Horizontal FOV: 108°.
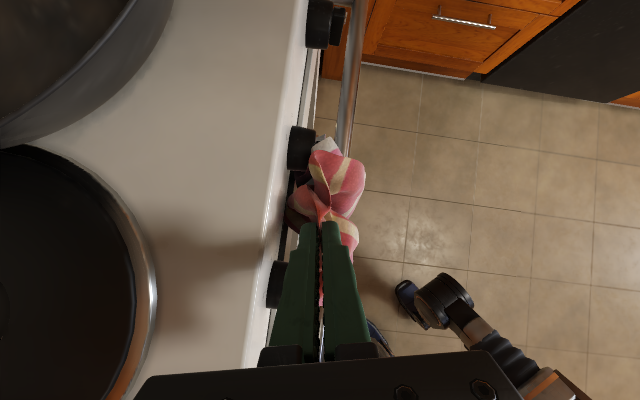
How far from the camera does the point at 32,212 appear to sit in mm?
130

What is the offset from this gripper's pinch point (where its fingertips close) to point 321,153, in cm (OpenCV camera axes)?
(0.1, -5.9, 1.5)

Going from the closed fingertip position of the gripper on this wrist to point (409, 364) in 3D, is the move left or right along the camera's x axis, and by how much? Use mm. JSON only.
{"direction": "right", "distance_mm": 20}

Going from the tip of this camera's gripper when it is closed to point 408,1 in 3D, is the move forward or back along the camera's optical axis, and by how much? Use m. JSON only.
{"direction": "forward", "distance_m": 0.548}

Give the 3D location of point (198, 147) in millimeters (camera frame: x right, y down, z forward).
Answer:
(-75, -32, 145)

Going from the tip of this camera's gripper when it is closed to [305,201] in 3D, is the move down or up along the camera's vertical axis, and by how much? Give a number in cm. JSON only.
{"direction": "up", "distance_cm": 2.2}

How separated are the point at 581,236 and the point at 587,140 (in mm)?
475

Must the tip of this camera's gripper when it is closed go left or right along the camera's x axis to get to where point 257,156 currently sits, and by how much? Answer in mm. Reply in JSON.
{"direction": "left", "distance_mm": 39}

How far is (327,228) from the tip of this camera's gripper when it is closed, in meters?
0.018

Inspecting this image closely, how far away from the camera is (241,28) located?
0.152 meters

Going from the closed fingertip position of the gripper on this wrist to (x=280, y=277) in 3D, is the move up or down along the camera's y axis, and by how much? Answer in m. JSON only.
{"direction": "down", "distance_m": 0.037}

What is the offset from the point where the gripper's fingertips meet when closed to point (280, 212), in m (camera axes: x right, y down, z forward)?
(-0.035, -0.012, 0.041)

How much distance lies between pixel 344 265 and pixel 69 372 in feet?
0.522

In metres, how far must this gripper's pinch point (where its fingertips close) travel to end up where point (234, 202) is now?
0.061

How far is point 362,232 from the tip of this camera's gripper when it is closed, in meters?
0.926

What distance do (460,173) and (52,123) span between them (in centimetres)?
127.7

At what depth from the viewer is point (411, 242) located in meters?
1.075

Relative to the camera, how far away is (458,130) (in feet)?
3.682

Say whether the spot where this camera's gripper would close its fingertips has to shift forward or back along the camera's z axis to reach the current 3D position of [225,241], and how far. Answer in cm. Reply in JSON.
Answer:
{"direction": "back", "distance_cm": 2.4}

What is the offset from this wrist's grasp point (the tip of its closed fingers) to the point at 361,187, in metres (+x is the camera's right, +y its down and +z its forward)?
(0.038, -0.035, 0.050)
